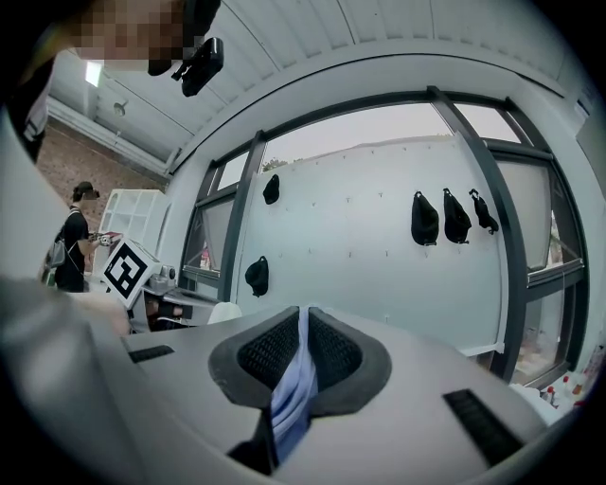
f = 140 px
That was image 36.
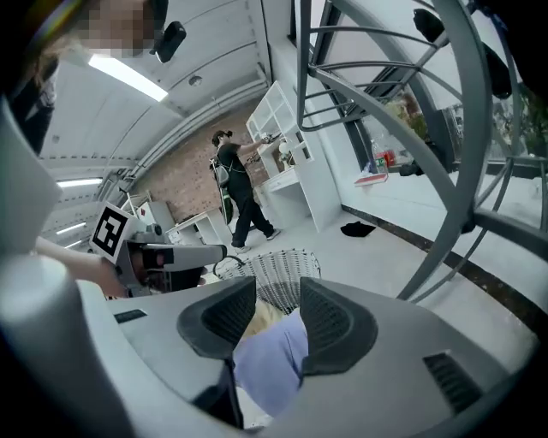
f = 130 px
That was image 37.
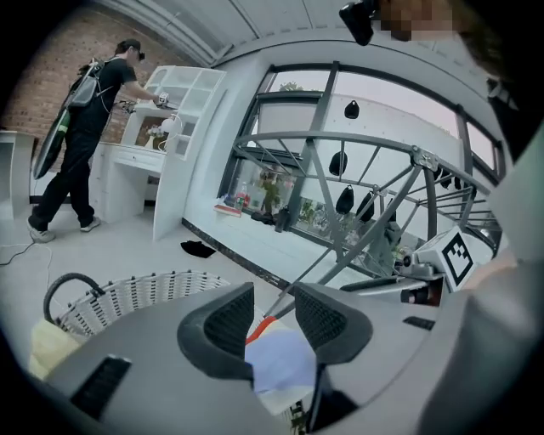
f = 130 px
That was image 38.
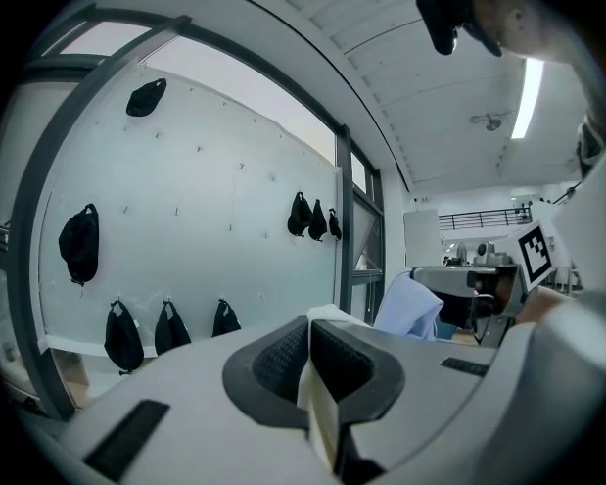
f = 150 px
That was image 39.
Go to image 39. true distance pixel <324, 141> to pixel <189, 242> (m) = 1.315
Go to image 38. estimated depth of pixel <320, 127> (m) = 1.084
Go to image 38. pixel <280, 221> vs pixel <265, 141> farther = pixel <265, 141>
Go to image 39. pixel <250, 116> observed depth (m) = 0.680
